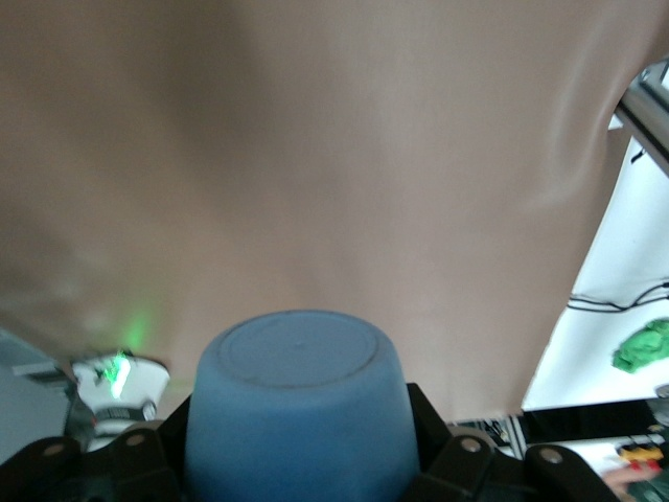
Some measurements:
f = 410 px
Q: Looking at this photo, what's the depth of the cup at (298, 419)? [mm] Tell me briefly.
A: The estimated depth of the cup at (298, 419) from the camera is 96 mm.
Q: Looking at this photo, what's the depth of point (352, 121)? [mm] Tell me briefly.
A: The estimated depth of point (352, 121) from the camera is 498 mm.
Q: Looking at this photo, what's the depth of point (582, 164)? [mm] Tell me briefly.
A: The estimated depth of point (582, 164) from the camera is 563 mm.
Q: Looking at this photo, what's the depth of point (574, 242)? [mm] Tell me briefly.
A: The estimated depth of point (574, 242) from the camera is 693 mm.
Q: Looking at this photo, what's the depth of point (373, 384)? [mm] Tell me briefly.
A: The estimated depth of point (373, 384) from the camera is 106 mm.
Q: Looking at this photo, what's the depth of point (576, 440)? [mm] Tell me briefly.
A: The estimated depth of point (576, 440) from the camera is 1859 mm.
